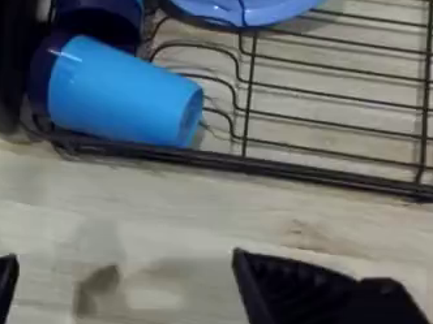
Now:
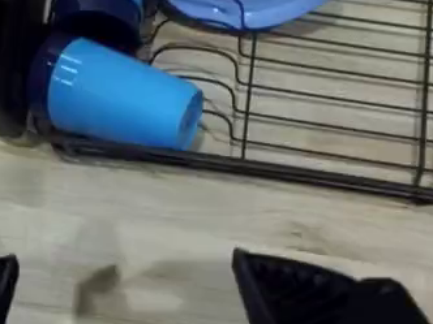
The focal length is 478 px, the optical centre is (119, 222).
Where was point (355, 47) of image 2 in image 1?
[356, 44]
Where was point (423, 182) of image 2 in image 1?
[424, 180]
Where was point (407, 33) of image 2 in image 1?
[408, 30]
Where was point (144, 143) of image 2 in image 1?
[144, 141]
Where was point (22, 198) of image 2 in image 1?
[23, 196]
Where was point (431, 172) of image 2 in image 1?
[432, 170]
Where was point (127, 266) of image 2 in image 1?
[127, 265]
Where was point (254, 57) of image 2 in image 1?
[255, 55]
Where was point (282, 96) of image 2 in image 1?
[283, 94]
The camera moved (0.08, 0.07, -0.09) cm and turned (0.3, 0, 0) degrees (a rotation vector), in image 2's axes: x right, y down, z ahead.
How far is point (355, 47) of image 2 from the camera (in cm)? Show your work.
Same point in image 1: (356, 44)
Lens distortion: small
With the camera's turn undone = (356, 44) rotated by (-0.3, 0, 0) degrees = (356, 47)
Shift in x = 356 - 355 = 1 px, too small to triangulate
Depth ≈ 45.9 cm
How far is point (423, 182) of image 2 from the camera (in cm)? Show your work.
Same point in image 1: (424, 180)
Lens distortion: small
With the camera's turn undone = (424, 180) rotated by (-0.3, 0, 0) degrees = (424, 183)
Shift in x = 424 - 423 = 1 px, too small to triangulate
Depth ≈ 43.8 cm
